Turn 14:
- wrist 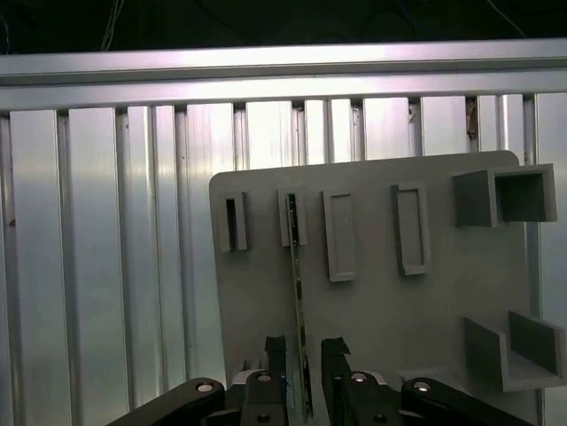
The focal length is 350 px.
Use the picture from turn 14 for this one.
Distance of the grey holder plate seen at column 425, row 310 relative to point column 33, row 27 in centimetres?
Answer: About 133.3 centimetres.
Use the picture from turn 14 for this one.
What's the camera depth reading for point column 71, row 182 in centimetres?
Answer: About 23.6 centimetres.
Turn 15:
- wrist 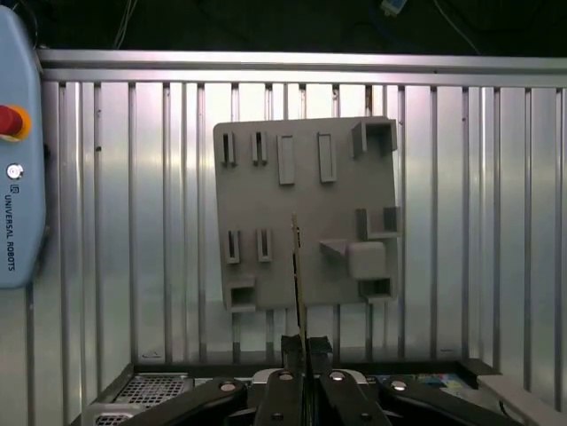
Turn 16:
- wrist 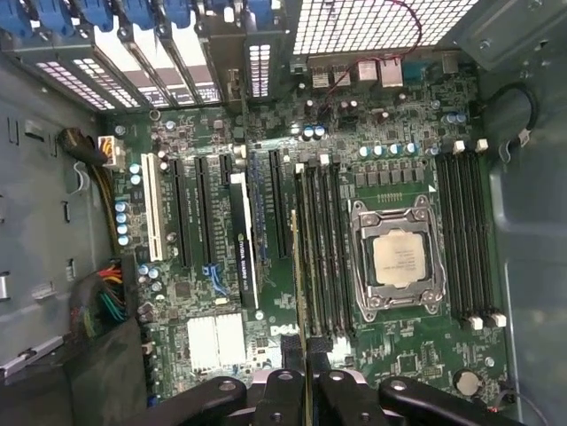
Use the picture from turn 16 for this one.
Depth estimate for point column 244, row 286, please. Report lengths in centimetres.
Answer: About 22.5 centimetres.
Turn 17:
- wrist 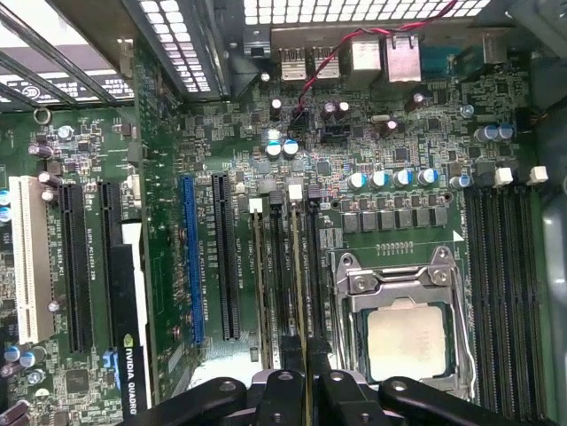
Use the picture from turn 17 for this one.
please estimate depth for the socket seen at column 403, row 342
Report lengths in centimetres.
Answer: About 19.3 centimetres.
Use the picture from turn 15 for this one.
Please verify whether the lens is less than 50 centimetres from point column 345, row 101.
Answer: Yep.
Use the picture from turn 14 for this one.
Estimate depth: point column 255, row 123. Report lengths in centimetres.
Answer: About 23.7 centimetres.
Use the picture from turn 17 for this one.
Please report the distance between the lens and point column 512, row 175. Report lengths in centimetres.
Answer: About 19.1 centimetres.
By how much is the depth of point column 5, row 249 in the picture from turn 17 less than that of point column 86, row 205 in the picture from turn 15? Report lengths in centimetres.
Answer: 21.5 centimetres.
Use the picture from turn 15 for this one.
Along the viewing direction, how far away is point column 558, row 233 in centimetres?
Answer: About 42.6 centimetres.
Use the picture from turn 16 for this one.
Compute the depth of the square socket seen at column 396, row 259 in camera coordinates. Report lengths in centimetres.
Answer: About 29.4 centimetres.
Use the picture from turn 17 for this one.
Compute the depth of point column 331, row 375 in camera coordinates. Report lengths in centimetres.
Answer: About 11.7 centimetres.
